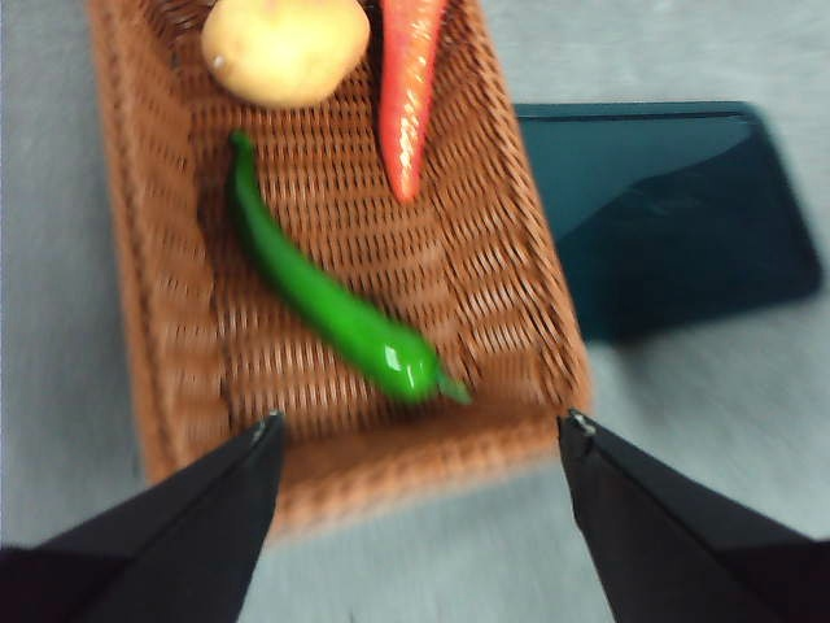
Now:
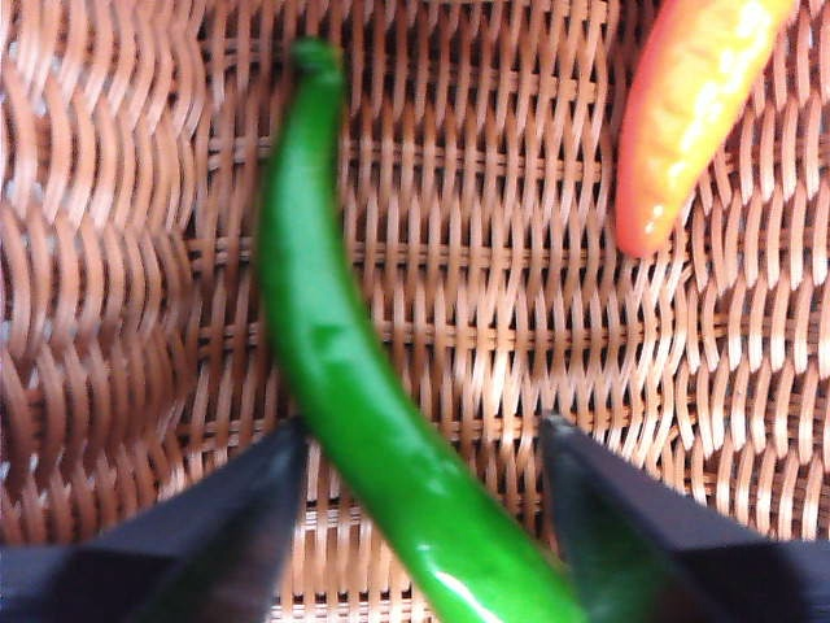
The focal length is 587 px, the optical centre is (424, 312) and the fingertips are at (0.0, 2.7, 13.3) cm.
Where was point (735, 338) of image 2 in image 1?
[456, 226]
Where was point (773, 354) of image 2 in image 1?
[473, 230]
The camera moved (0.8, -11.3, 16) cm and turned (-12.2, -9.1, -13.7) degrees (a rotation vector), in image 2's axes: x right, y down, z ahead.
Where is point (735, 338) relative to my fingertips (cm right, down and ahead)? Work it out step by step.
In image 1: (456, 226)
Lens distortion: small
Without the rotation = (456, 226) rotated by (12.2, 9.1, 13.7) degrees = (592, 112)
Disparity in y = 112 - 338 = -226 px
Pixels from centre = 112 - 312 = -200 px
Depth = (focal length × move down - pixels from centre × move ahead) / disparity = (587 × (-11.3) - (-200) × 16) / (-226) = (-6633.1 - (-3200)) / (-226) = -3433.1 / (-226) = 15.2 cm
Right of the camera = (x - centre x) × depth / focal length = (735 - 424) × 15.2 / 587 = 8.1 cm
Down from the camera = (y - centre y) × depth / focal length = (338 - 312) × 15.2 / 587 = 0.7 cm
From the fingertips = (right, down, depth) - fingertips = (8.1, 0.7, 15.2) - (0.0, 2.7, 13.3) = (8.1, -2.0, 1.9) cm
Between the fingers? no
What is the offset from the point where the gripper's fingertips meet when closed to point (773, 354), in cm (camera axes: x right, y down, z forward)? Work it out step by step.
In image 1: (473, 230)
Lens distortion: small
Without the rotation = (473, 230) rotated by (12.2, 9.1, 13.7) degrees = (609, 120)
Disparity in y = 120 - 354 = -234 px
Pixels from centre = 120 - 312 = -192 px
Depth = (focal length × move down - pixels from centre × move ahead) / disparity = (587 × (-11.3) - (-192) × 16) / (-234) = (-6633.1 - (-3072)) / (-234) = -3561.1 / (-234) = 15.2 cm
Right of the camera = (x - centre x) × depth / focal length = (773 - 424) × 15.2 / 587 = 9.0 cm
Down from the camera = (y - centre y) × depth / focal length = (354 - 312) × 15.2 / 587 = 1.1 cm
From the fingertips = (right, down, depth) - fingertips = (9.0, 1.1, 15.2) - (0.0, 2.7, 13.3) = (9.0, -1.6, 1.9) cm
Between the fingers? no
